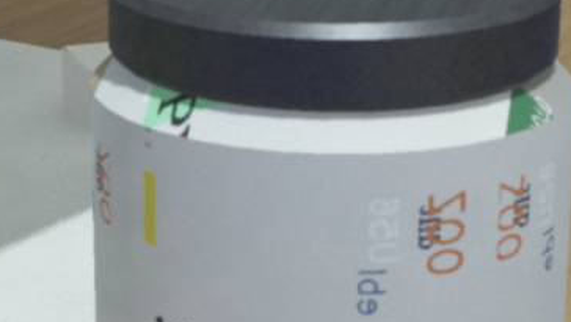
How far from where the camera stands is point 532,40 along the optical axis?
1.019ft

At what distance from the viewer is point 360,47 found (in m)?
0.294

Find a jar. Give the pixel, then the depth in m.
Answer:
[331, 209], 0.298 m

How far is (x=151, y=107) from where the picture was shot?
1.017ft

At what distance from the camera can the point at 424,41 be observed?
296 mm

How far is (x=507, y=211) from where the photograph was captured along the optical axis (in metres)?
0.310

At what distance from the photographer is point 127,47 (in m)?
0.315

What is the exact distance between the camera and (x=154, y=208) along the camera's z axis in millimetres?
311
